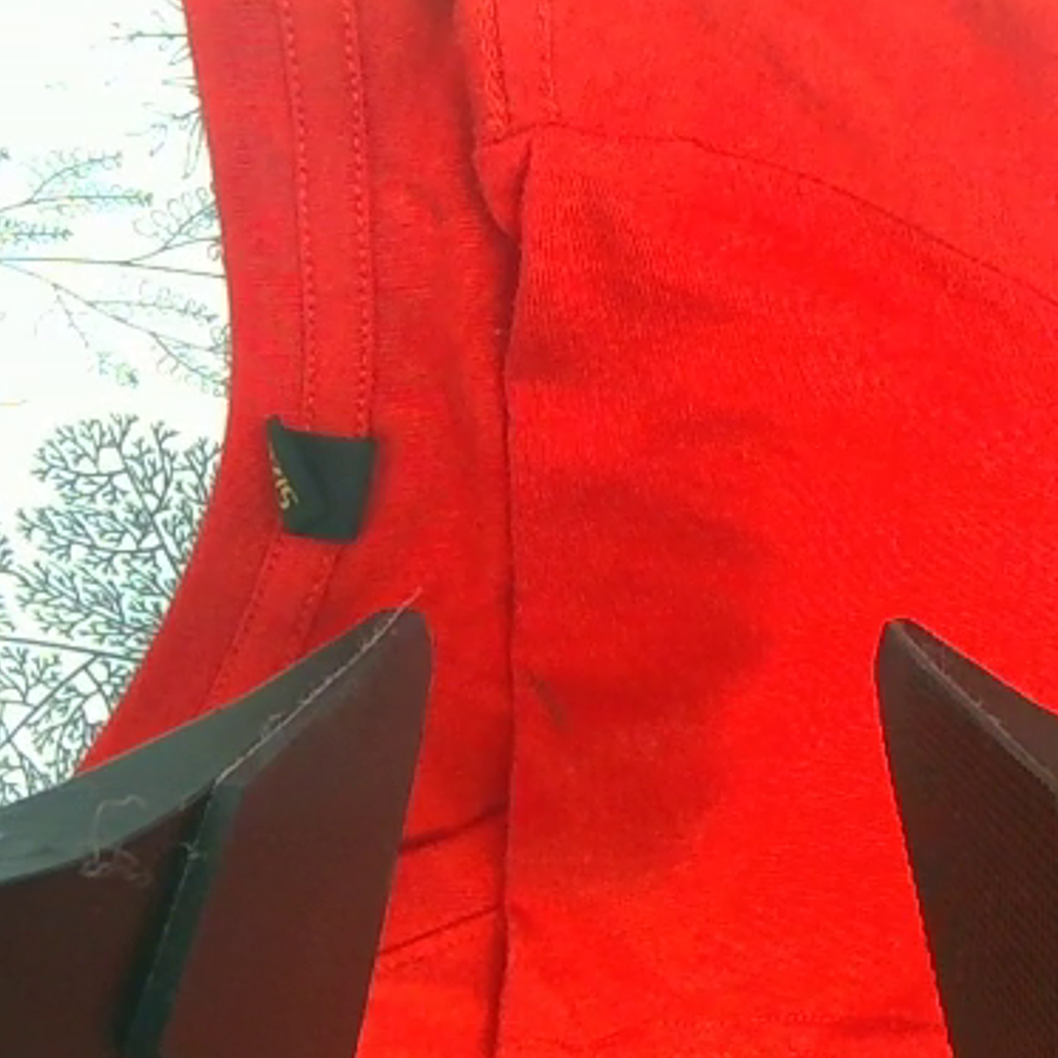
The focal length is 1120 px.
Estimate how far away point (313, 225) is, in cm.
16.2
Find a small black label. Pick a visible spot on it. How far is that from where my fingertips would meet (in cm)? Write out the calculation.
Where the fingertips would meet: pixel (642, 644), depth ≈ 14.9 cm
Small black label: pixel (319, 469), depth ≈ 17.0 cm
Forward = object depth - fingertip depth = 17.0 - 14.9 = 2.1 cm
Right of the fingertips ≈ -5.0 cm
Down from the fingertips ≈ -2.4 cm
Distance = sqrt(forward^2 + right^2 + down^2) = sqrt(2.1^2 + (-5.0)^2 + (-2.4)^2) = 5.9 cm
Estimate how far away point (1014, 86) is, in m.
0.162
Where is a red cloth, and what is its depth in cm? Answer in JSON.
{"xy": [809, 231], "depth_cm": 16.6}
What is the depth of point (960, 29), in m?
0.159
